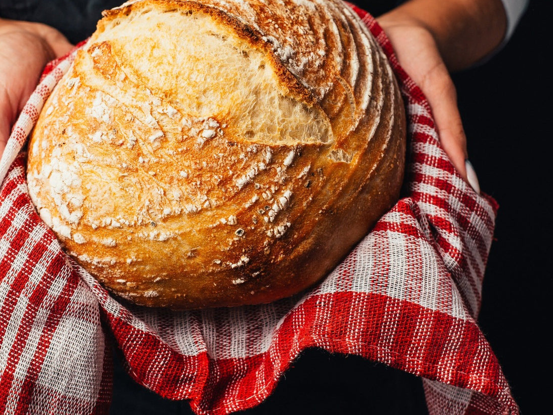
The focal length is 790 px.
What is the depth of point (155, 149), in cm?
51.2
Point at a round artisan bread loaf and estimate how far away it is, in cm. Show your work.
Position in the image: (221, 139)
Edges: (48, 224), (385, 60)
Size in pixels = √((385 − 48)² + (224 − 60)²) = 375 px
Physical size ≈ 25.0 cm
Depth = focal length × physical size / size in pixels = 790 × 25.0 / 375 = 52.7 cm
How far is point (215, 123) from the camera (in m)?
0.512
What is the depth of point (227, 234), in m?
0.514
